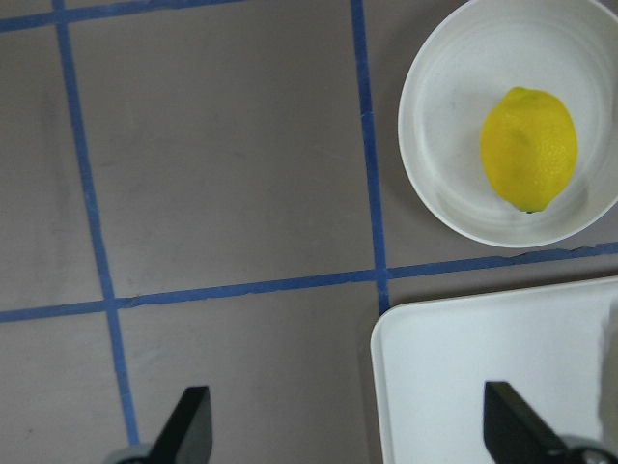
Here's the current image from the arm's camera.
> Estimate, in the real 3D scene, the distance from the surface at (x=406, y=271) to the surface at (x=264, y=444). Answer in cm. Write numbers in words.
twenty centimetres
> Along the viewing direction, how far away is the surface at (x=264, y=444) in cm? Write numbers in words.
forty-one centimetres
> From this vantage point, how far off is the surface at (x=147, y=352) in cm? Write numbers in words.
forty centimetres
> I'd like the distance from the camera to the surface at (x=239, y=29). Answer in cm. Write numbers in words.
thirty-six centimetres
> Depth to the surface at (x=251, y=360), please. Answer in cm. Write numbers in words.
forty centimetres
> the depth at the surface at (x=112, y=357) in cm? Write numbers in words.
forty centimetres
